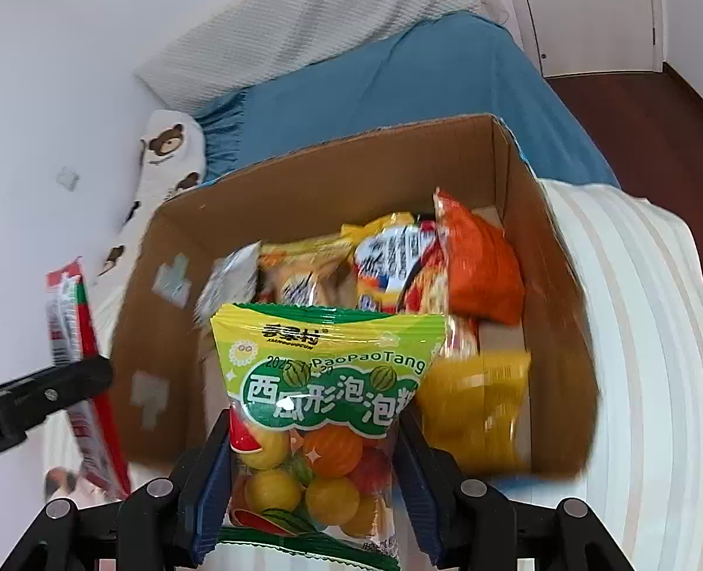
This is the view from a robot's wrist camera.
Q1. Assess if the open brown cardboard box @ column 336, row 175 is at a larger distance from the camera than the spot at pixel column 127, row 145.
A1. nope

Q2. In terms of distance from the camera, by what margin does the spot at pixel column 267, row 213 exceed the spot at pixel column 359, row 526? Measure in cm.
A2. by 23.1 centimetres

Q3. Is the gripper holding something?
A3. Yes, a bag of candy.

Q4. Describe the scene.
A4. A black gripper holds a green and yellow candy bag in front of an open cardboard box containing several snack packets. The box rests on a striped light-coloured cloth, with blue fabric behind it. Another gripper at the left holds a red packet, and a white door and dark reddish floor are visible at the upper right.

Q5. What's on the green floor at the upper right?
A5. The floor there is dark reddish-brown, not green, and looks bare.

